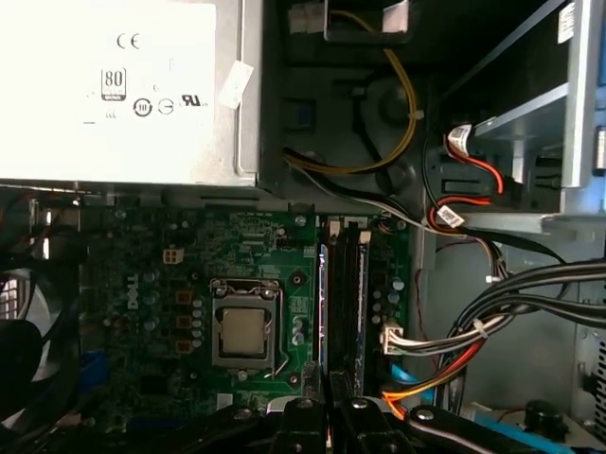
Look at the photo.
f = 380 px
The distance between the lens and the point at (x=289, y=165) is 28 cm.
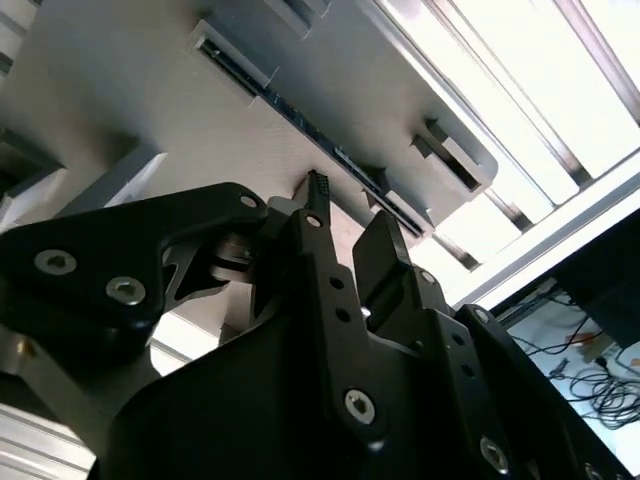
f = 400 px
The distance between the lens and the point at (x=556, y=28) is 18 cm.
